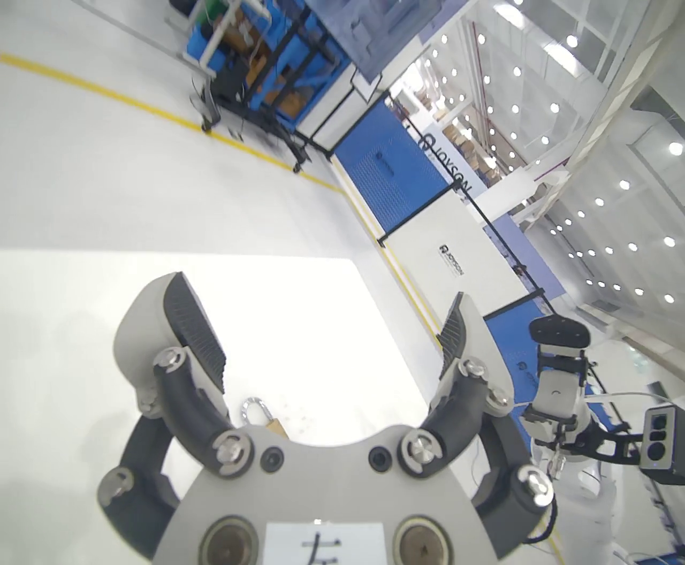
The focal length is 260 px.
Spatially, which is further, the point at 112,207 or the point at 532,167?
the point at 532,167

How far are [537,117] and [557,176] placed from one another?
208.1cm

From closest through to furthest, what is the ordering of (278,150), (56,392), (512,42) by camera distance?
(56,392) < (278,150) < (512,42)

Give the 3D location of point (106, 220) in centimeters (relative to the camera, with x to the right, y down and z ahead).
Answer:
(-95.1, -26.1, 102.3)

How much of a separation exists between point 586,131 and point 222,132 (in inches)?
412.86

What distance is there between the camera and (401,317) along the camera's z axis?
2700mm

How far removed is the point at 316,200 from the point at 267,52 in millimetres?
1535

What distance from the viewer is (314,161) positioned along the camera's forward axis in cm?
322.5

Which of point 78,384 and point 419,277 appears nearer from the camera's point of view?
point 78,384

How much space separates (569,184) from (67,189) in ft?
39.846

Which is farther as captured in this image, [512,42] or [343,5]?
[512,42]

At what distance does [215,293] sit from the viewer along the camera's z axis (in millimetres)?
374

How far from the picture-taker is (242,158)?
6.660ft

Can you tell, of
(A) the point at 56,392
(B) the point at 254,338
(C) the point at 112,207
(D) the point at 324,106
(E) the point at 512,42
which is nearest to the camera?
(A) the point at 56,392

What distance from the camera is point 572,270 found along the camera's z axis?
28.006 ft

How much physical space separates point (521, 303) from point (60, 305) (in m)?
3.212

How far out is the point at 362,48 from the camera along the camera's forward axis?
2.009 metres

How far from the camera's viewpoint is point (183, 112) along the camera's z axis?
1784 millimetres

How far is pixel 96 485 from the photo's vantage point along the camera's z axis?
192 mm

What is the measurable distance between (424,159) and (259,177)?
197.1cm

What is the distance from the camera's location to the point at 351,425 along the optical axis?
0.448 m

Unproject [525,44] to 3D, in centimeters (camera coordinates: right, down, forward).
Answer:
(595.8, -738.4, 714.2)

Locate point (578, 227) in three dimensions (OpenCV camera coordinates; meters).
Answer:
(8.394, -1.896, 8.287)
